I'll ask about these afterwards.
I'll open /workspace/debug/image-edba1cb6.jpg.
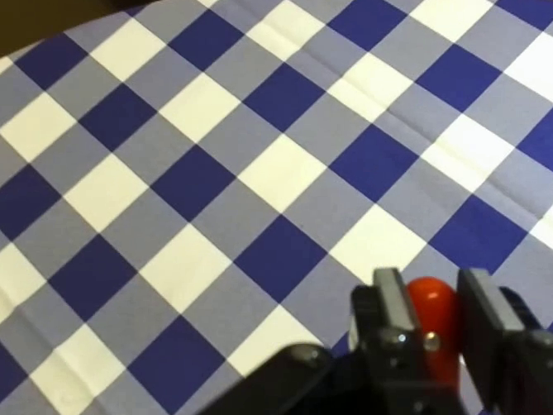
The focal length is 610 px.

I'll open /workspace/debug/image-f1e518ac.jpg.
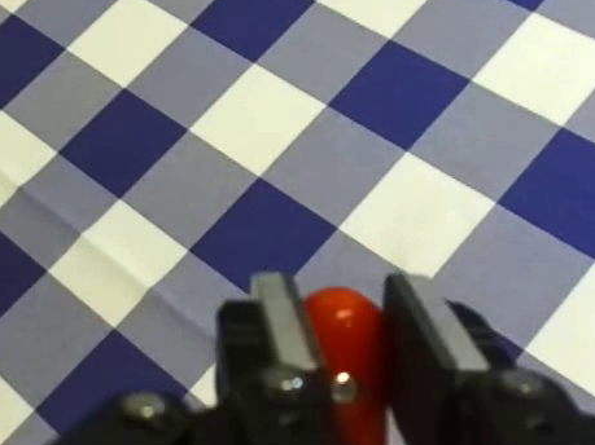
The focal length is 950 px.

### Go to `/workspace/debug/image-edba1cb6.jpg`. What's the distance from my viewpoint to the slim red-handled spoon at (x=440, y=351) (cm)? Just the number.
12.0

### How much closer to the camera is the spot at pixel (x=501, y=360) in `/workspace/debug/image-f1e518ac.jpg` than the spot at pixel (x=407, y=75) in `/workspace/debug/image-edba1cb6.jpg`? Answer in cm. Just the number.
28.0

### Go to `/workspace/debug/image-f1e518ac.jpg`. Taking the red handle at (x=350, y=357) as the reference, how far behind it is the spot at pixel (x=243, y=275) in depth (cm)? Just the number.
22.4

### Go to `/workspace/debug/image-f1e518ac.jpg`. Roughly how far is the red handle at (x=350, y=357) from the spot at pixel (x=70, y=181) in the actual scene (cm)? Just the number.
28.6

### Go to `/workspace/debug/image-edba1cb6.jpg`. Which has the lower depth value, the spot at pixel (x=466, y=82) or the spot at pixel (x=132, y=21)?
spot at pixel (x=466, y=82)

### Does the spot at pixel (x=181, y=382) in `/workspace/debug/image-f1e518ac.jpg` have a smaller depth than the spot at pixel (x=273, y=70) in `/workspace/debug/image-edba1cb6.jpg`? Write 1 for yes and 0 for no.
1

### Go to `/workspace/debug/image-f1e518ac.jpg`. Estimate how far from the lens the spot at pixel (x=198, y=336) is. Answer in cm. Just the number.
37.2

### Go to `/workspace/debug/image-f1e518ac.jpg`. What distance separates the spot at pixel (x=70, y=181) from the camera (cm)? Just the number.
42.1

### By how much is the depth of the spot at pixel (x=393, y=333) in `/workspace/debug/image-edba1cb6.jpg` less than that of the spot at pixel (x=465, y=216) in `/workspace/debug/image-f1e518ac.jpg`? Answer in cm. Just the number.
25.9

